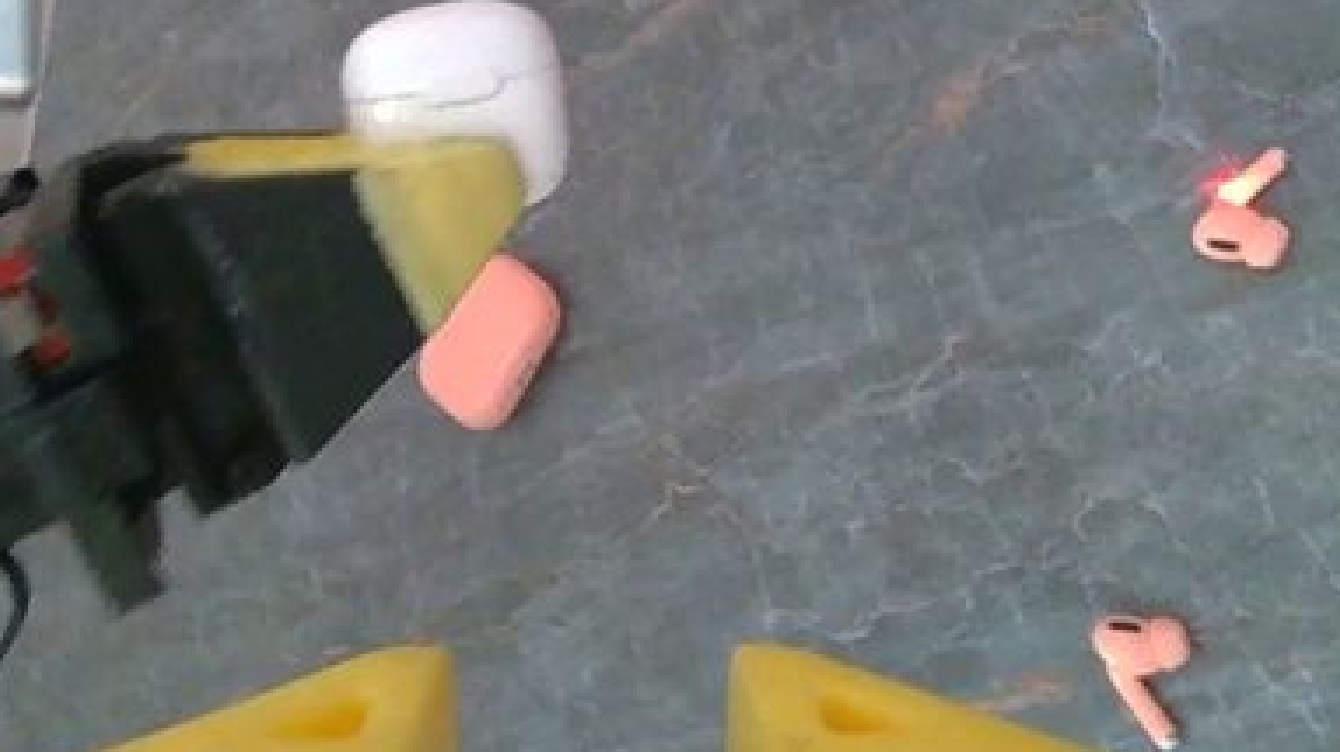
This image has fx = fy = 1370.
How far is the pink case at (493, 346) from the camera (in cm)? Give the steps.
Physical size ≈ 5.9 cm
Edge pixels: (446, 409), (545, 279)
Size in the image = √((545 − 446)² + (409 − 279)²) = 163 px
Depth = focal length × physical size ÷ size in the image = 1370 × 5.9 ÷ 163 = 49.6 cm
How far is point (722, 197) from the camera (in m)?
0.460
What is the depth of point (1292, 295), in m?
0.343
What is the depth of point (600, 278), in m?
0.485
